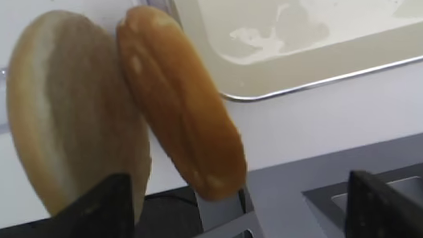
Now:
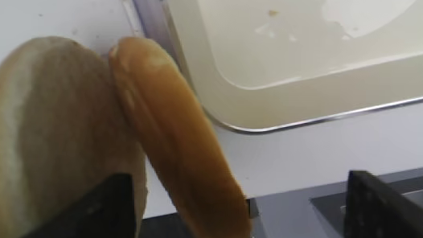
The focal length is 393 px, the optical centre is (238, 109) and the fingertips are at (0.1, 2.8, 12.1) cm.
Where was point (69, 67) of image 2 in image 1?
[83, 37]
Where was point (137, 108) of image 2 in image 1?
[143, 68]
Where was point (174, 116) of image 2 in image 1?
[180, 65]
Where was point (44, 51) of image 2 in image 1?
[63, 19]
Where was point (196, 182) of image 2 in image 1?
[200, 122]
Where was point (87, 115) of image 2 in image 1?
[98, 80]
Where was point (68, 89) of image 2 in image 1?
[83, 56]
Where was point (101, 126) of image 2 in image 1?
[111, 92]
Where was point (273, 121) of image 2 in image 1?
[264, 91]
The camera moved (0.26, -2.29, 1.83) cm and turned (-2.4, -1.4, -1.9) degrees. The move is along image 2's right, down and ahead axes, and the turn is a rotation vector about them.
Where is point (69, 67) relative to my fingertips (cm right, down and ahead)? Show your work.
Match in image 1: (83, 37)
Lens distortion: small
With the camera's turn undone = (83, 37) rotated by (2.4, 1.4, 1.9) degrees = (95, 16)
Parallax in y = 16 − 67 = -51 px
Pixels from centre = 16 − 109 = -93 px
Depth = (focal length × move down − pixels from centre × move ahead) / parallax = (393 × (-2.29) − (-93) × 1.83) / (-51) = (-899.97 − (-170.19)) / (-51) = -729.78 / (-51) = 14.3 cm
Right of the camera = (x − centre x) × depth / focal length = (69 − 238) × 14.3 / 393 = -6.1 cm
Down from the camera = (y − centre y) × depth / focal length = (67 − 109) × 14.3 / 393 = -1.5 cm
Offset = (right, down, depth) − fingertips = (-6.1, -1.5, 14.3) − (0.1, 2.8, 12.1) = (-6.2, -4.3, 2.2) cm
Is that point where the fingertips would close? no
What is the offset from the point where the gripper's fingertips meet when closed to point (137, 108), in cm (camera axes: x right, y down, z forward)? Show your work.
Match in image 1: (143, 68)
Lens distortion: small
With the camera's turn undone = (143, 68) rotated by (2.4, 1.4, 1.9) degrees = (154, 49)
Parallax in y = 49 − 108 = -59 px
Pixels from centre = 49 − 109 = -60 px
Depth = (focal length × move down − pixels from centre × move ahead) / parallax = (393 × (-2.29) − (-60) × 1.83) / (-59) = (-899.97 − (-109.8)) / (-59) = -790.17 / (-59) = 13.4 cm
Right of the camera = (x − centre x) × depth / focal length = (137 − 238) × 13.4 / 393 = -3.4 cm
Down from the camera = (y − centre y) × depth / focal length = (108 − 109) × 13.4 / 393 = 0.0 cm
Offset = (right, down, depth) − fingertips = (-3.4, 0.0, 13.4) − (0.1, 2.8, 12.1) = (-3.5, -2.8, 1.3) cm
Is that point where the fingertips would close? no
